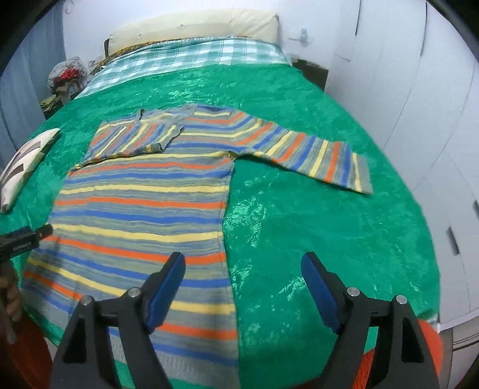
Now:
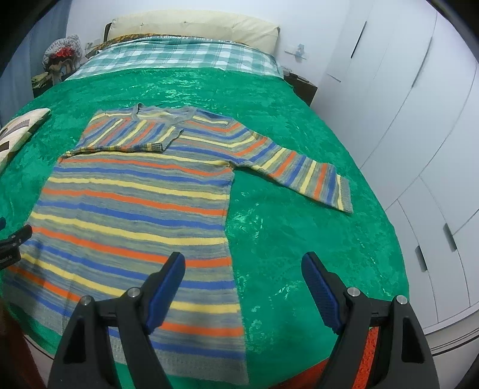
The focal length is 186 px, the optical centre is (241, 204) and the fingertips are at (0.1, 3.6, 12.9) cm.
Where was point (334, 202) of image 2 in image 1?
[350, 184]
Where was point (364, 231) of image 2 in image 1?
[387, 213]
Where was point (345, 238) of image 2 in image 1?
[364, 223]
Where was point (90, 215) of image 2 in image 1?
[94, 220]
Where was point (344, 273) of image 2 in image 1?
[363, 266]
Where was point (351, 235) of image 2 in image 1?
[372, 219]
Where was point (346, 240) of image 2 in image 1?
[365, 225]
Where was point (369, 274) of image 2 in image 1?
[393, 265]
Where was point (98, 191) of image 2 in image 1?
[102, 197]
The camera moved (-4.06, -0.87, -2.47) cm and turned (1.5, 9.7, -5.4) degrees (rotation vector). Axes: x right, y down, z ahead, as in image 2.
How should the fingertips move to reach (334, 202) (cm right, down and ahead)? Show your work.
In image 1: (350, 184)
Lens distortion: too large to triangulate
Depth ≈ 31.0 cm
Right of the camera ≈ 17.0 cm
Down from the camera ≈ -0.3 cm
From the fingertips = (right, down, depth) − fingertips = (17.0, -0.3, 31.0) − (0.1, 3.6, 12.9) = (16.9, -3.9, 18.1) cm
Would closing now pinch that exact spot? no
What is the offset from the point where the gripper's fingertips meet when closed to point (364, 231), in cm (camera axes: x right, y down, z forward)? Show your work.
In image 1: (387, 213)
Lens distortion: too large to triangulate
Depth ≈ 28.0 cm
Right of the camera ≈ 22.3 cm
Down from the camera ≈ 4.8 cm
From the fingertips = (right, down, depth) − fingertips = (22.3, 4.8, 28.0) − (0.1, 3.6, 12.9) = (22.2, 1.2, 15.1) cm
Would closing now pinch that exact spot? no
